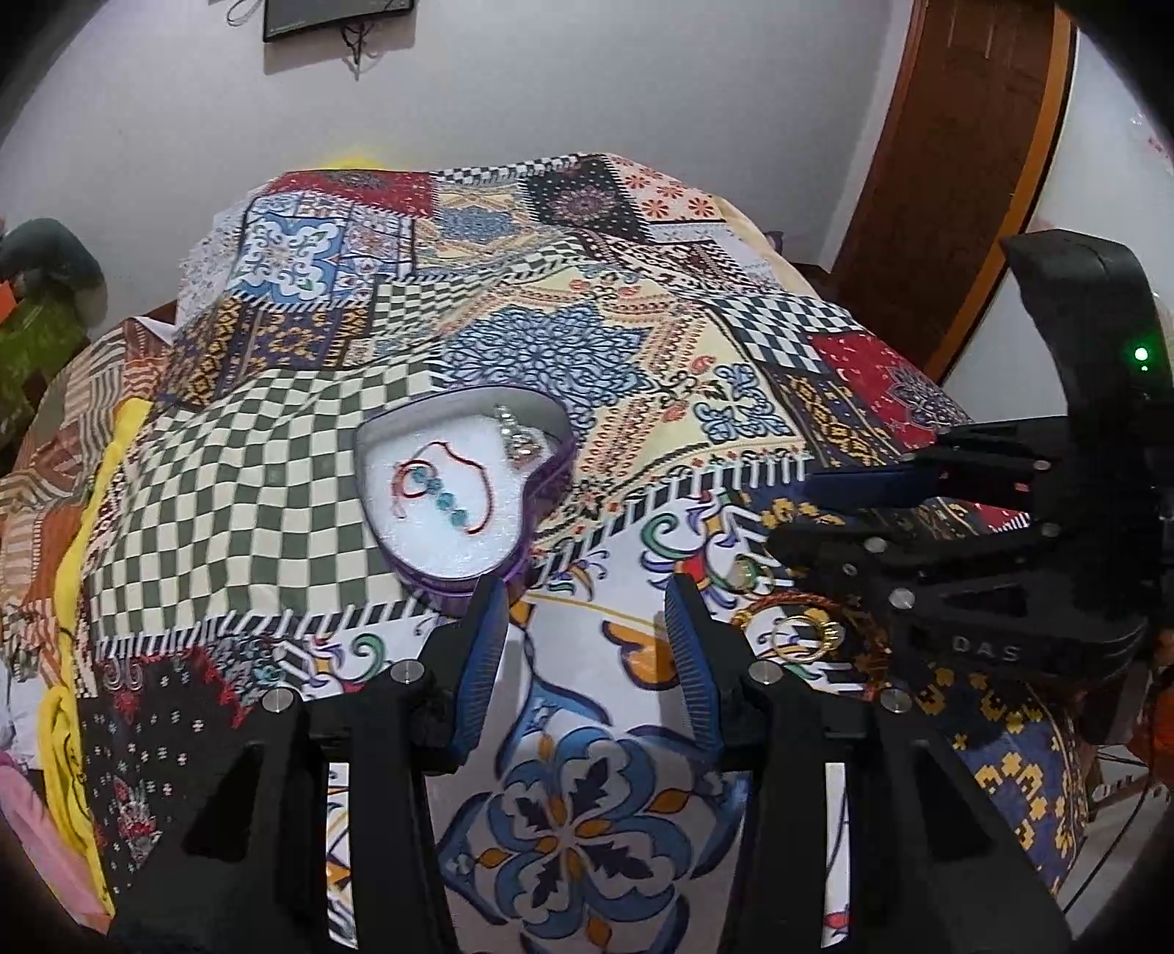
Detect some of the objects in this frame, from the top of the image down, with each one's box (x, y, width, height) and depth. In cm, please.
yellow cloth: [316, 148, 80, 22], 90.8 cm
yellow cloth: [712, 196, 108, 102], 52.1 cm
purple heart-shaped box: [355, 386, 220, 230], 18.6 cm
silver jewelry piece: [495, 404, 46, 63], 19.4 cm

